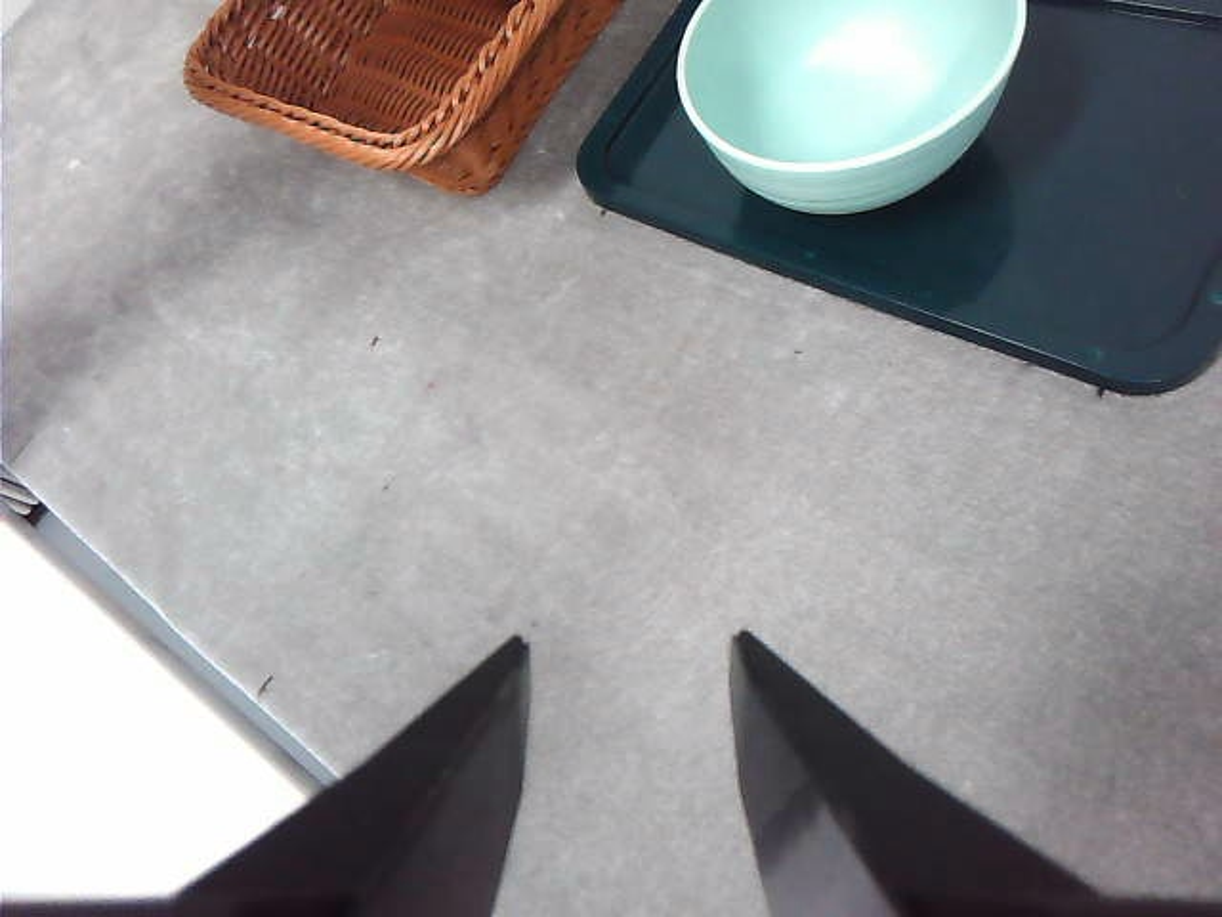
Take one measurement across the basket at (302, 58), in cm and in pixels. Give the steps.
True size ≈ 17.5 cm
Opposite edges: (195, 97), (550, 97)
Apparent size = 550 - 195 = 355 px
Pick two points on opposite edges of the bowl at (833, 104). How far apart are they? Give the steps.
True size ≈ 10.3 cm
Opposite edges: (684, 106), (993, 106)
Apparent size = 993 - 684 = 309 px
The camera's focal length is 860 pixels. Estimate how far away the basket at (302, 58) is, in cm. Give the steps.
Depth = focal length · true size / apparent size = 860 · 17.5 / 355 = 42.4 cm
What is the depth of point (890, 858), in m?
0.070
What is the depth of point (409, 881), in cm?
7.5
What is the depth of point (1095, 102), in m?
0.328
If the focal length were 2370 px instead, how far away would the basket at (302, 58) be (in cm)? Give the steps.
Depth = focal length · true size / apparent size = 2370 · 17.5 / 355 = 116.8 cm
